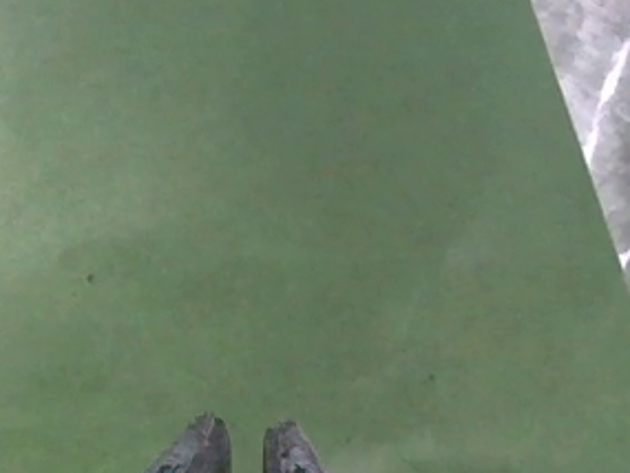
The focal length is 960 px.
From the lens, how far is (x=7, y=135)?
0.918 feet

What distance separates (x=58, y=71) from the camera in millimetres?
291

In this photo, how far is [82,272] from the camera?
0.279m

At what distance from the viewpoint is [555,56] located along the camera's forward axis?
14.95 inches

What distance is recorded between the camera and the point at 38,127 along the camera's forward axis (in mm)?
284

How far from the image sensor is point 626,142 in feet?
1.261
